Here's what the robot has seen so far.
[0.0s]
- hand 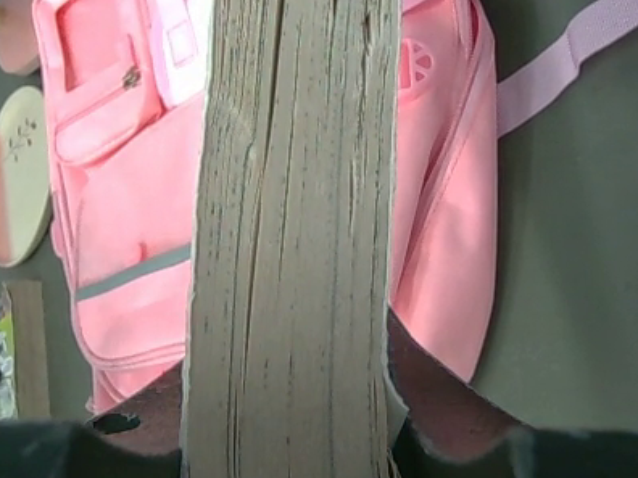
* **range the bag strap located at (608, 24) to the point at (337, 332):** 259 millimeters.
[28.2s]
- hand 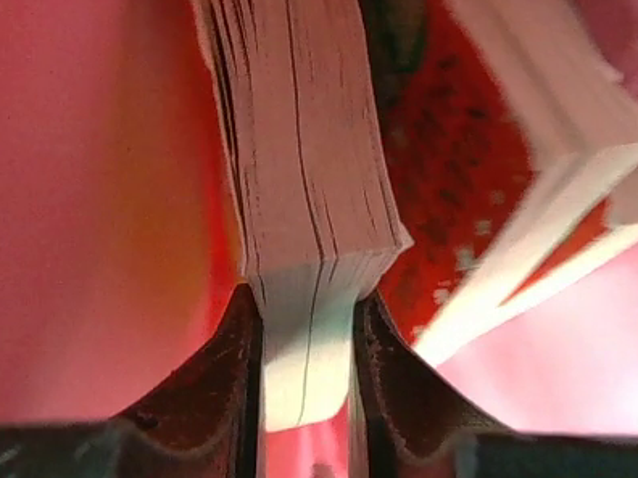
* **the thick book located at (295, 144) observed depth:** 116 millimeters.
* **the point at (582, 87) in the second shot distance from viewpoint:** 114 millimeters.
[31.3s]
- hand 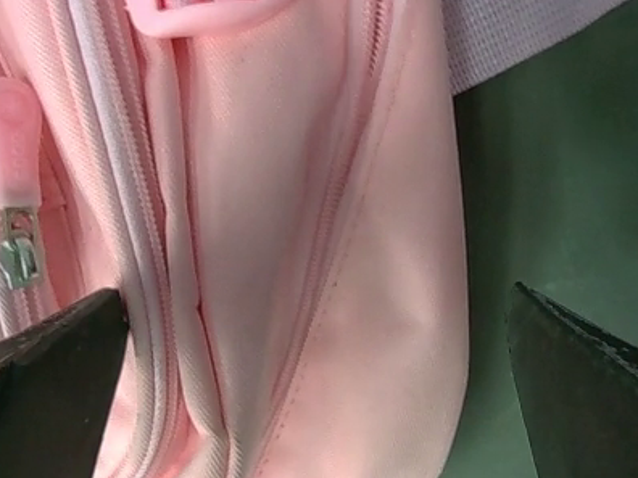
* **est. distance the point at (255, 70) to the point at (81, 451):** 82 millimeters.
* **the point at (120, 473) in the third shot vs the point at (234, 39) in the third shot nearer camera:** The point at (234, 39) in the third shot.
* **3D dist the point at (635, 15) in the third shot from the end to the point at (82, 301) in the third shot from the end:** 375 millimeters.
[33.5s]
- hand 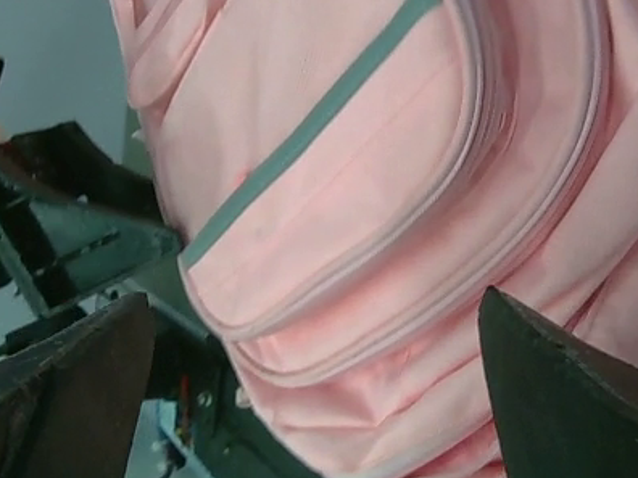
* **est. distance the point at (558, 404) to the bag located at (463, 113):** 99 millimeters.
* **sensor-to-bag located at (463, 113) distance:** 175 millimeters.
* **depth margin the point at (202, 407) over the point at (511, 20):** 397 millimeters.
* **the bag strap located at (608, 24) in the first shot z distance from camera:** 279 millimeters.
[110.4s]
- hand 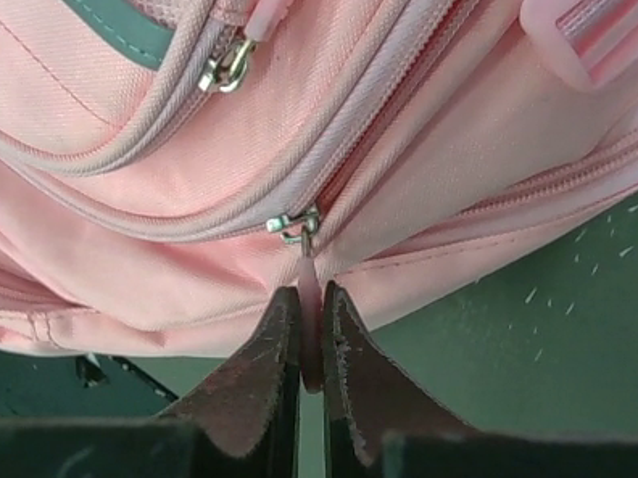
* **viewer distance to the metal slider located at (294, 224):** 156 millimeters.
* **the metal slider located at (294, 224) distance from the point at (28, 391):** 246 millimeters.
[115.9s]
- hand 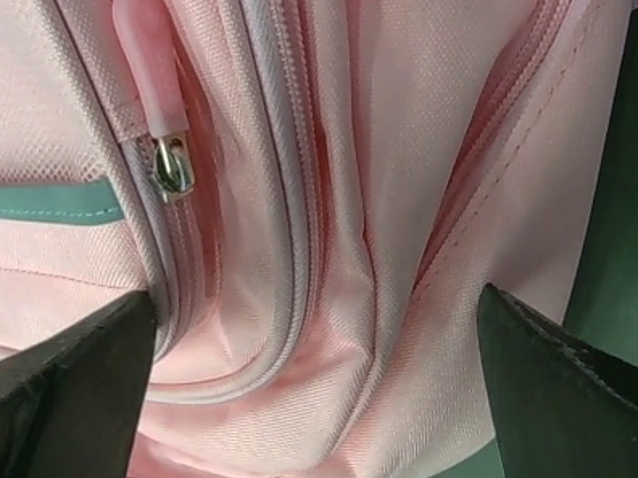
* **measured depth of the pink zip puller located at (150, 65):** 123 millimeters.
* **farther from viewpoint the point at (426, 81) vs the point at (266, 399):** The point at (266, 399).
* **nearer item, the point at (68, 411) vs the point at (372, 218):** The point at (68, 411).
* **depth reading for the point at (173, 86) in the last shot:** 126 millimeters.
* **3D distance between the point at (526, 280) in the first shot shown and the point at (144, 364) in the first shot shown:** 228 millimeters.
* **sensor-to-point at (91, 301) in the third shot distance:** 133 millimeters.
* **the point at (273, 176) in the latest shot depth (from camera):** 126 millimeters.
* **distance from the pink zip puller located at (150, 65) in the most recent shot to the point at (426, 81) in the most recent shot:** 54 millimeters.
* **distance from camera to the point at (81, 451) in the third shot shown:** 123 millimeters.
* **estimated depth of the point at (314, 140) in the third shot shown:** 139 millimeters.
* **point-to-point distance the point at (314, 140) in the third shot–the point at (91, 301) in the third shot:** 58 millimeters.
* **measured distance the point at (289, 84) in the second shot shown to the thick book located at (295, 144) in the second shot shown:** 13 millimeters.
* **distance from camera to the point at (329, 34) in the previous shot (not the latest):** 129 millimeters.
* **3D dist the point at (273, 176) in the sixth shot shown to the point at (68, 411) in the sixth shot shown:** 56 millimeters.
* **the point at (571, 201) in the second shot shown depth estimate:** 124 millimeters.
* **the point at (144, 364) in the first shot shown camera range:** 386 millimeters.
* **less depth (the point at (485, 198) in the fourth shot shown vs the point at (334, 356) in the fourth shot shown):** The point at (485, 198) in the fourth shot shown.
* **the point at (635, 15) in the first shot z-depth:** 271 millimeters.
